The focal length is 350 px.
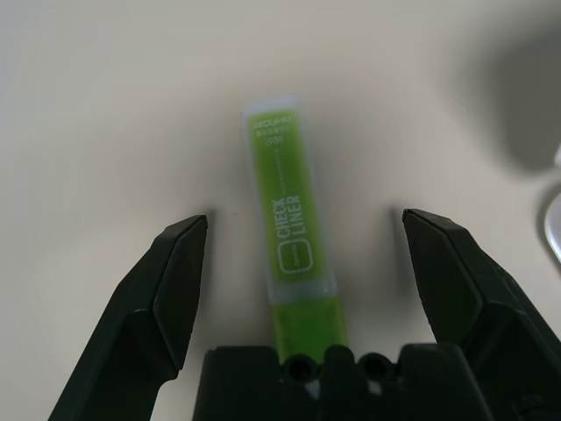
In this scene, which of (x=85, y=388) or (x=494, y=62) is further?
(x=494, y=62)

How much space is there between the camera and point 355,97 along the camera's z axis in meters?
0.142

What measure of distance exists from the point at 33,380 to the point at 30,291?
0.111 ft

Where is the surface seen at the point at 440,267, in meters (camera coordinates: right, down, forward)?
(0.044, 0.016, 0.096)

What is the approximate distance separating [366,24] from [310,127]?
0.170ft

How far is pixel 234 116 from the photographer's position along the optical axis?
0.144 m

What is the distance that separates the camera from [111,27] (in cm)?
15.2

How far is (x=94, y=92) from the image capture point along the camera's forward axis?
0.148m

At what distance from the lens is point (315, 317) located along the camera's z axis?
130 mm

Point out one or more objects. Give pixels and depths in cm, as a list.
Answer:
- green highlighter [289, 237]: 13.5 cm

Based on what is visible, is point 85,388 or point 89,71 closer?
point 85,388

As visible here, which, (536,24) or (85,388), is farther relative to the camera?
(536,24)

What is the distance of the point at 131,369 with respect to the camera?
7.5 centimetres

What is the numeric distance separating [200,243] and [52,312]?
72 millimetres

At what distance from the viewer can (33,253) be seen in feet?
0.459

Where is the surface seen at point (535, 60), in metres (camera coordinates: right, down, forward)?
(0.105, -0.062, 0.142)

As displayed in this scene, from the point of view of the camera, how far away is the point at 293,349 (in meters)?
0.128

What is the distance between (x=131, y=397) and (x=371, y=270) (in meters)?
0.092
